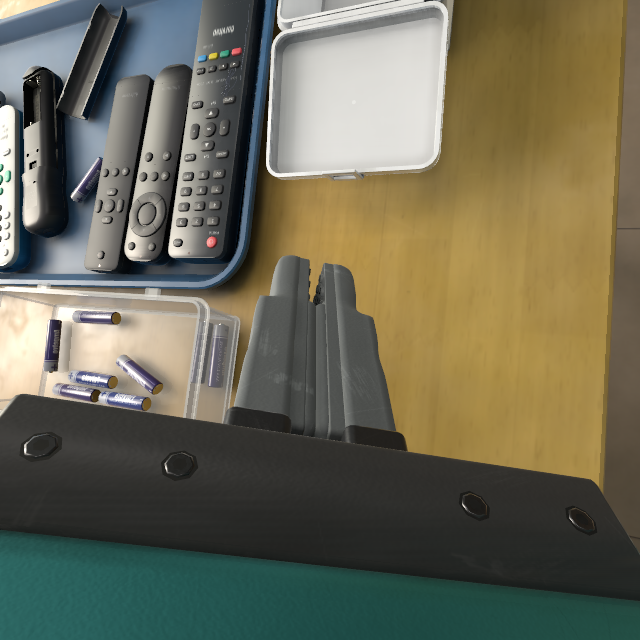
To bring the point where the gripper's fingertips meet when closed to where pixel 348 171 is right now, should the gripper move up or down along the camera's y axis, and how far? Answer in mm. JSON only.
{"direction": "up", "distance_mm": 73}

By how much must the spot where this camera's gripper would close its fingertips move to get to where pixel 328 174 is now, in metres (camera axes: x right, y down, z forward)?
(0.009, -0.074, 0.091)

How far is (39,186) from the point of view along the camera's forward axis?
0.371m

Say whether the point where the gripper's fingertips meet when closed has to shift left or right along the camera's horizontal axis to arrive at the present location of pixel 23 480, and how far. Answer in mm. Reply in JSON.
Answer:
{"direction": "left", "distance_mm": 32}

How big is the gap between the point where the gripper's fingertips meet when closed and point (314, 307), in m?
0.032

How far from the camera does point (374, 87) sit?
9.95 inches

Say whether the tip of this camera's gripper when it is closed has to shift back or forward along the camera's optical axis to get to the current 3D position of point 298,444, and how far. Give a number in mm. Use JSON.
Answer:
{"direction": "back", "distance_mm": 87}

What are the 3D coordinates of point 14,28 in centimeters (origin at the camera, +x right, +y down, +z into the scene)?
(-30.9, -29.5, 43.7)

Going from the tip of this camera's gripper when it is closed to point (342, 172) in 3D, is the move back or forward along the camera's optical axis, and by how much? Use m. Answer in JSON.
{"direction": "forward", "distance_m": 0.087}

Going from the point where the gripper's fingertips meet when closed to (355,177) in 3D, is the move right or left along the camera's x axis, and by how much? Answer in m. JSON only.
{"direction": "right", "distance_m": 0.025}

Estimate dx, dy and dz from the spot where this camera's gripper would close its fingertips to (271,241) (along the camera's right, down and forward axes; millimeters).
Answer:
(-31, -47, 156)

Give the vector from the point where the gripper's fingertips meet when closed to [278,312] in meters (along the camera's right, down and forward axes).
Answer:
(-0.007, 0.007, -0.041)

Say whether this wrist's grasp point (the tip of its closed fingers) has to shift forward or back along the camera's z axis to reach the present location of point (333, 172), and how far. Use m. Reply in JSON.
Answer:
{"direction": "forward", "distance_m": 0.089}

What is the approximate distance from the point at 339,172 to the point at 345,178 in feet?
0.040

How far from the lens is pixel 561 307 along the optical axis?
237mm

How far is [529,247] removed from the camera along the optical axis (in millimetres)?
247

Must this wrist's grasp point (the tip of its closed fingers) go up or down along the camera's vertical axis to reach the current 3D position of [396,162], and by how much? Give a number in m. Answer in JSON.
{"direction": "up", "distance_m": 0.082}

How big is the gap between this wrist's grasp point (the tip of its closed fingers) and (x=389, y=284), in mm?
130

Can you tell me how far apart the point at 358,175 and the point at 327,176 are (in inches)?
0.72

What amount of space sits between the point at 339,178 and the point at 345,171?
14 millimetres
